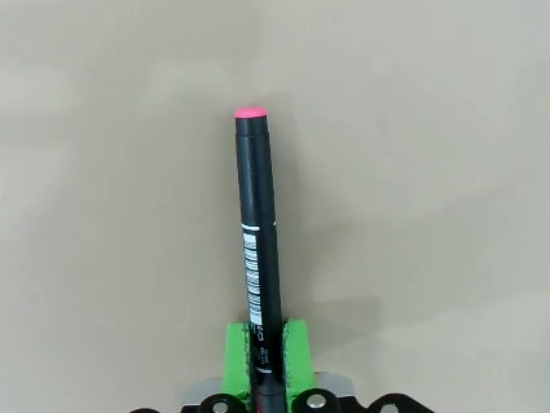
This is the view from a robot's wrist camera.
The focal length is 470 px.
depth check: the spot at (162, 12) beyond the spot at (360, 170)? -> No
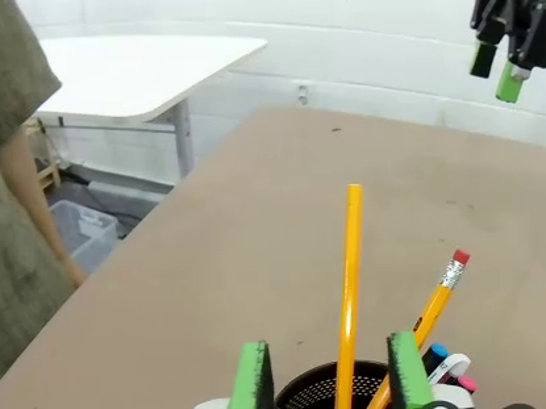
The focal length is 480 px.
depth check: the spot at (309, 328) beyond the spot at (378, 157)? -> No
